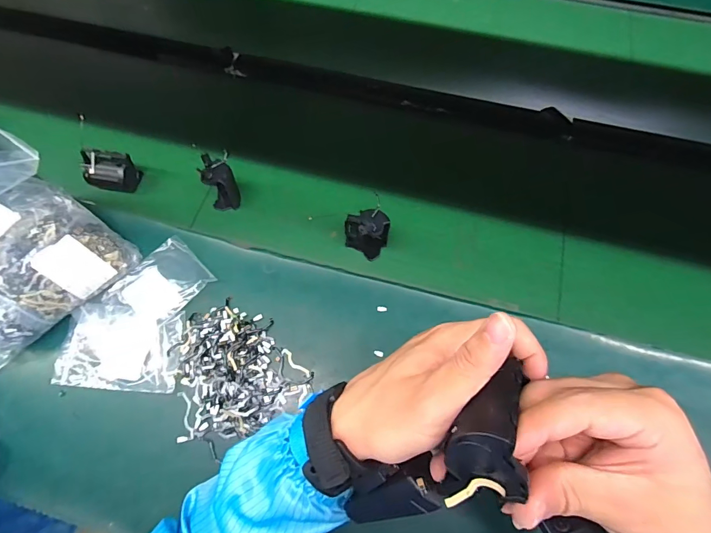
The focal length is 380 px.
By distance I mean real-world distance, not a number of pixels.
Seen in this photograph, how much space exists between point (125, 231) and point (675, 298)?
0.72 m

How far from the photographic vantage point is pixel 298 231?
521mm

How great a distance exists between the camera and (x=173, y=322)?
46.8 cm

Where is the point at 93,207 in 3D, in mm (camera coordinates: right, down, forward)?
(-358, -81, 525)

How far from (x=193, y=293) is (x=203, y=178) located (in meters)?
0.14

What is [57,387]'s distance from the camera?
45.0 centimetres

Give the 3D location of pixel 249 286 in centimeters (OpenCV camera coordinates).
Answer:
(-13.5, 2.5, 49.3)

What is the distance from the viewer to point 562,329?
45.8 centimetres

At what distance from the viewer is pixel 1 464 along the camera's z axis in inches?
16.91

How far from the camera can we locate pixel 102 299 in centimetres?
47.9

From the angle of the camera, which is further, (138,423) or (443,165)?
(443,165)

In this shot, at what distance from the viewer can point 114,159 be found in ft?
1.73

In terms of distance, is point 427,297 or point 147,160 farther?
point 147,160

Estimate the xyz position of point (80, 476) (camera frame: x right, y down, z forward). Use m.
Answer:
(-0.295, 0.225, 0.421)

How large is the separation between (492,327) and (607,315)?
1.237 ft

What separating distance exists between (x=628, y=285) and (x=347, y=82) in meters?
0.52

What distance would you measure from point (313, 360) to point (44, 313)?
0.31 m

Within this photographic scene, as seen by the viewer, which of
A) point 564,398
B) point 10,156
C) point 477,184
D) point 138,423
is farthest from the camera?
point 477,184

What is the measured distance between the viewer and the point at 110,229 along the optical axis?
1.643ft

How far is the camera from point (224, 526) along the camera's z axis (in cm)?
27.0

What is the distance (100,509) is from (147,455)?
0.06 m

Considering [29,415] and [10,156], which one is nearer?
[10,156]

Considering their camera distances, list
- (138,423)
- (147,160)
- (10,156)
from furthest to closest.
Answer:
(147,160), (138,423), (10,156)
